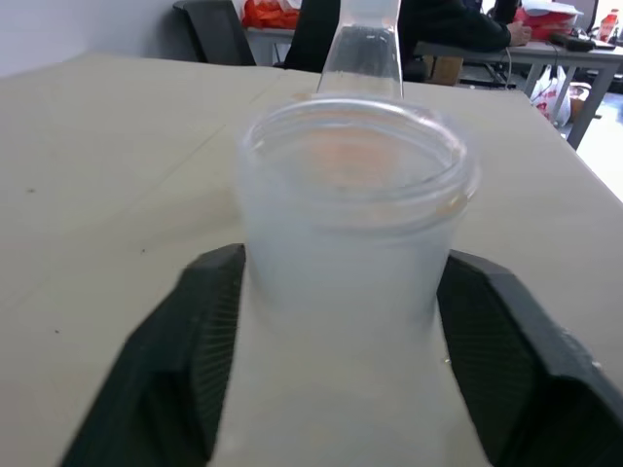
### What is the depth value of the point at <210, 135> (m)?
Approximately 0.426 meters

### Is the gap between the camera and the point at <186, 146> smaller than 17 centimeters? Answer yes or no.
No

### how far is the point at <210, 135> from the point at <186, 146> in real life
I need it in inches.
Approximately 1.4 inches

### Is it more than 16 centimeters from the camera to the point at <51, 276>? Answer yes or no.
Yes

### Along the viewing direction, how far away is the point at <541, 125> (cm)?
Approximately 51.6 centimeters

